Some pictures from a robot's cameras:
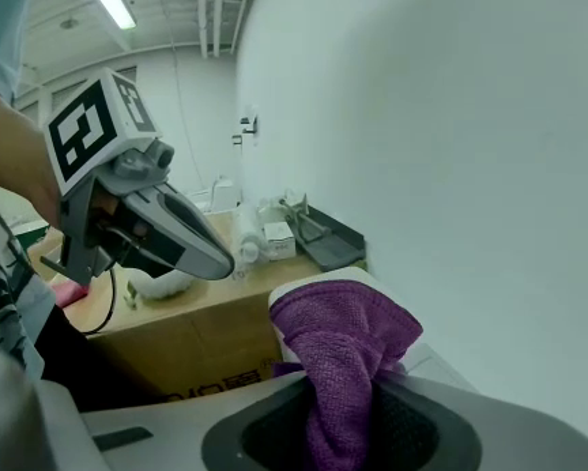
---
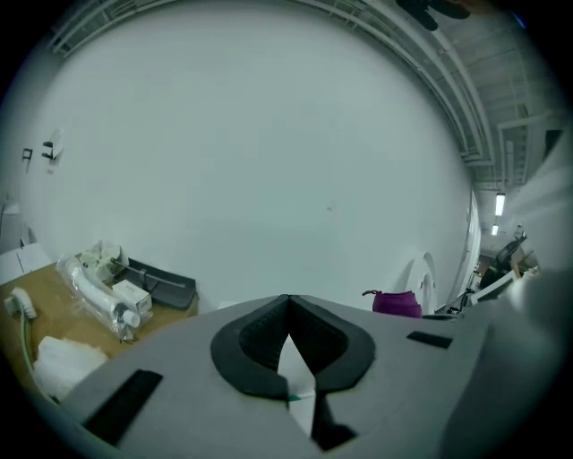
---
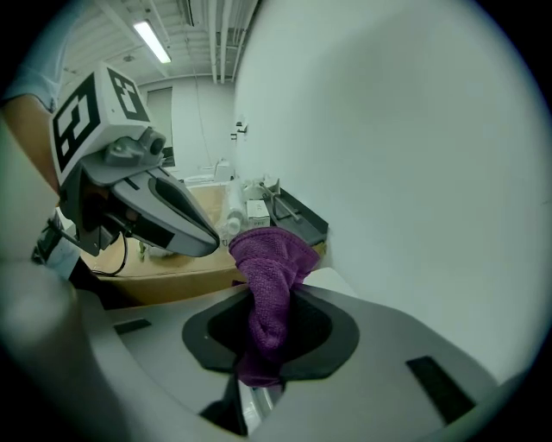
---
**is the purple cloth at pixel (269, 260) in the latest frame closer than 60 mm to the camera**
No

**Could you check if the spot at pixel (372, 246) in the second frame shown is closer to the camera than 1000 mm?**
Yes

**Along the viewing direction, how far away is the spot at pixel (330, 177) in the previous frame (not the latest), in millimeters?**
472 mm

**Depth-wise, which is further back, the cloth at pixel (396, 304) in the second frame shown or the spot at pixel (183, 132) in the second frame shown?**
The spot at pixel (183, 132) in the second frame shown

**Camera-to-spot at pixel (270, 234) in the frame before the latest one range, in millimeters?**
448 mm

